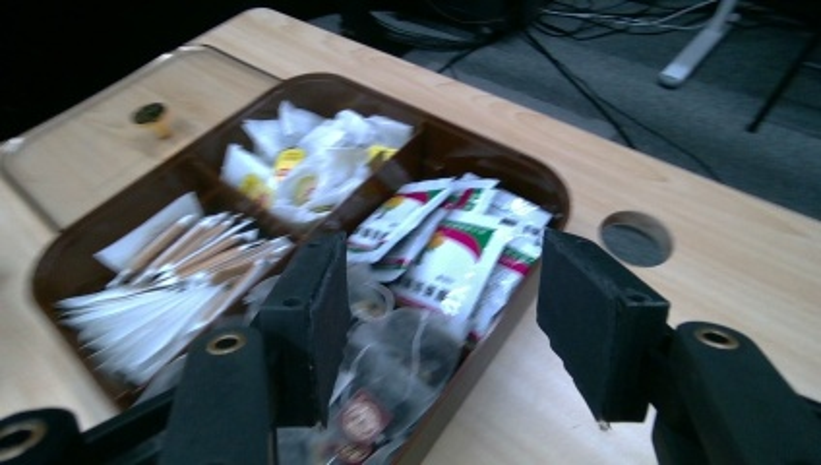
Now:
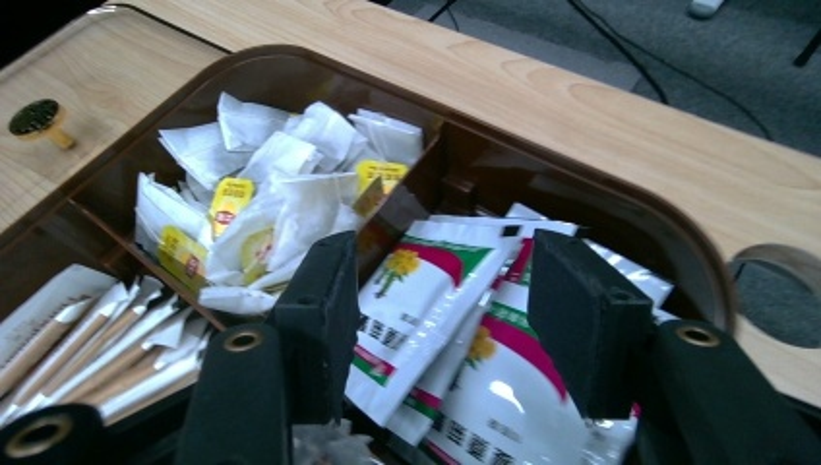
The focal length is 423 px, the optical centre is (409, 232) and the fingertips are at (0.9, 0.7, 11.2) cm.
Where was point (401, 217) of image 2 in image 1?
[395, 181]
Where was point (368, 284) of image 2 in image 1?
[371, 215]
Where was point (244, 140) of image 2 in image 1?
[296, 130]
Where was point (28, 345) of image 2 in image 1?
[158, 238]
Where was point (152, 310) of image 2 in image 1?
[236, 223]
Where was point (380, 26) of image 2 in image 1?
[389, 69]
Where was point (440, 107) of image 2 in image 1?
[423, 112]
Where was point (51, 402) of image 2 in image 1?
[175, 267]
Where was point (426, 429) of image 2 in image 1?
[397, 276]
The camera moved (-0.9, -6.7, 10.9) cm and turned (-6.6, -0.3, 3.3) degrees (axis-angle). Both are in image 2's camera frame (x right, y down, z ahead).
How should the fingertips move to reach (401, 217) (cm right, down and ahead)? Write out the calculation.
Same point in image 1: (395, 181)
Lens distortion: small
Corrected for the turn = (395, 181) rotated by (6.6, 0.3, -3.3) degrees = (393, 132)
Parallax in y = 132 - 217 = -85 px
Pixels from centre = 132 - 232 = -100 px
Depth = (focal length * move down - pixels from centre * move ahead) / parallax = (423 * (-6.7) - (-100) * 10.9) / (-85) = (-2834.1 - (-1090)) / (-85) = -1744.1 / (-85) = 20.5 cm
Right of the camera = (x - centre x) * depth / focal length = (401 - 409) * 20.5 / 423 = -0.4 cm
Down from the camera = (y - centre y) * depth / focal length = (217 - 232) * 20.5 / 423 = -0.7 cm
From the fingertips = (right, down, depth) - fingertips = (-0.4, -0.7, 20.5) - (0.9, 0.7, 11.2) = (-1.3, -1.4, 9.3) cm
Would the fingertips close on that exact spot? no
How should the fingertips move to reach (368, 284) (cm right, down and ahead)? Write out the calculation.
Same point in image 1: (371, 215)
Lens distortion: small
Corrected for the turn = (371, 215) rotated by (6.6, 0.3, -3.3) degrees = (370, 168)
Parallax in y = 168 - 284 = -116 px
Pixels from centre = 168 - 232 = -64 px
Depth = (focal length * move down - pixels from centre * move ahead) / parallax = (423 * (-6.7) - (-64) * 10.9) / (-116) = (-2834.1 - (-697.6)) / (-116) = -2136.5 / (-116) = 18.4 cm
Right of the camera = (x - centre x) * depth / focal length = (368 - 409) * 18.4 / 423 = -1.8 cm
Down from the camera = (y - centre y) * depth / focal length = (284 - 232) * 18.4 / 423 = 2.3 cm
From the fingertips = (right, down, depth) - fingertips = (-1.8, 2.3, 18.4) - (0.9, 0.7, 11.2) = (-2.7, 1.6, 7.2) cm
Would the fingertips close on that exact spot? no
